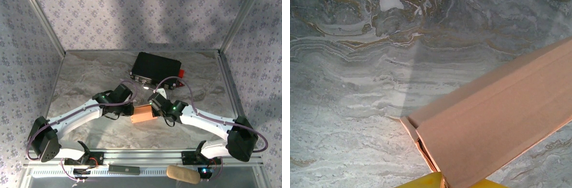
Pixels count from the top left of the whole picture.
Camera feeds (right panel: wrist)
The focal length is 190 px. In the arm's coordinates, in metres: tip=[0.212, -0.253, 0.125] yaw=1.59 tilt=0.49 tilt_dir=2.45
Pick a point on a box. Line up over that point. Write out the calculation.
Box: at (507, 125)
Going straight down, the gripper lands at: (414, 136)
Error right in the image ≈ 0.034 m
Error up in the image ≈ 0.025 m
Image right, in the arm's axes = (cos(yaw), sin(yaw)) = (cos(1.59), sin(1.59)) = (-0.019, 1.000)
Image up, in the arm's axes = (-sin(yaw), cos(yaw)) = (-1.000, -0.019)
Move = error right × image right + error up × image up = 0.034 × (-0.019, 1.000) + 0.025 × (-1.000, -0.019) = (-0.026, 0.034) m
New position = tip + move = (0.212, -0.253) + (-0.026, 0.034) = (0.186, -0.219) m
Length of the move = √((-0.026)² + 0.034²) = 0.043 m
Lined up to begin with (within 0.02 m)? 0.043 ≥ 0.02, so no
